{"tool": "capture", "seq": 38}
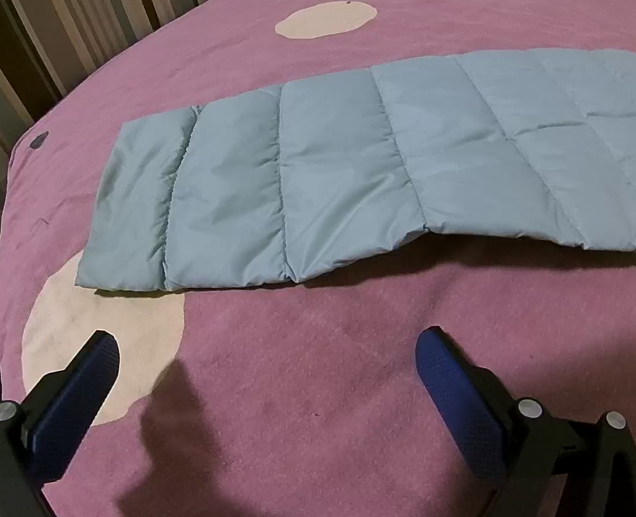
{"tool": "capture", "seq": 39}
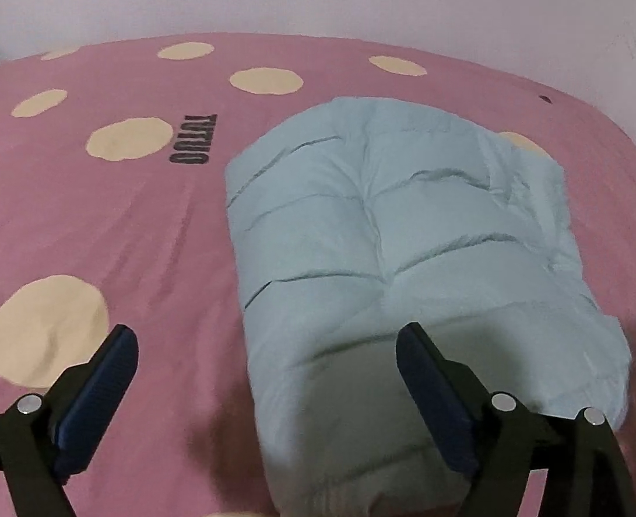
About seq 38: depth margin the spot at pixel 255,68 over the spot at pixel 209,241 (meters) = 0.11
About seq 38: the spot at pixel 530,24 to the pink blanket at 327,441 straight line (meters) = 0.32
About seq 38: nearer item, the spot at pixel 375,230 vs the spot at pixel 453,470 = spot at pixel 453,470
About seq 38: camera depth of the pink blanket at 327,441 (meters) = 0.09
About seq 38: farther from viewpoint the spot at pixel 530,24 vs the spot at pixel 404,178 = spot at pixel 530,24
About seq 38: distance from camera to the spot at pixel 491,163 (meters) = 0.12
